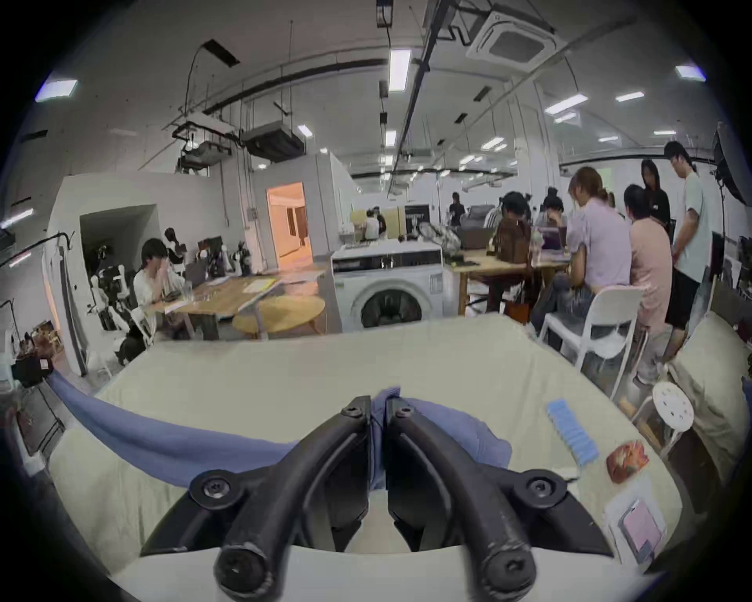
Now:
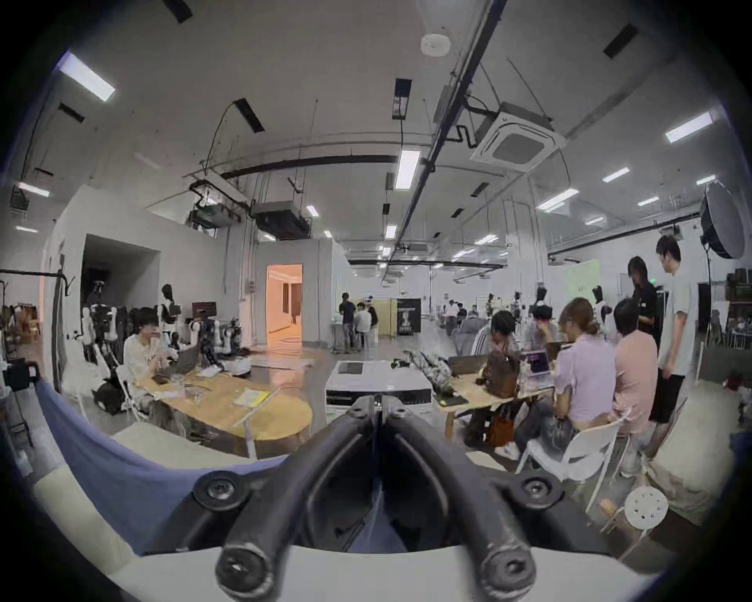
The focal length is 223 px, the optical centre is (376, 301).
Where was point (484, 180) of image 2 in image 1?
[486, 84]
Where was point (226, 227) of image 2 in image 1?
[218, 162]
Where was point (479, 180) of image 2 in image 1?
[481, 83]
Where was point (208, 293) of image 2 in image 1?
[212, 229]
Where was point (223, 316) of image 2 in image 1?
[230, 245]
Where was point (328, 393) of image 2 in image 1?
[334, 262]
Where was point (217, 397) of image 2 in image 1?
[226, 292]
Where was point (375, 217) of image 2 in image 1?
[373, 128]
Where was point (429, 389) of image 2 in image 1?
[438, 252]
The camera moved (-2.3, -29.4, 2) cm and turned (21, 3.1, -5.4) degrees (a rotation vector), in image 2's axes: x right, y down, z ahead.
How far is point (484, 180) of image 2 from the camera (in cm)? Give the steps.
In image 1: (486, 84)
Lens distortion: too large to triangulate
Estimated depth ~ 588.3 cm
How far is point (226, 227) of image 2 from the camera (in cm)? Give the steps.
In image 1: (218, 162)
Lens distortion: too large to triangulate
Estimated depth ~ 500.0 cm
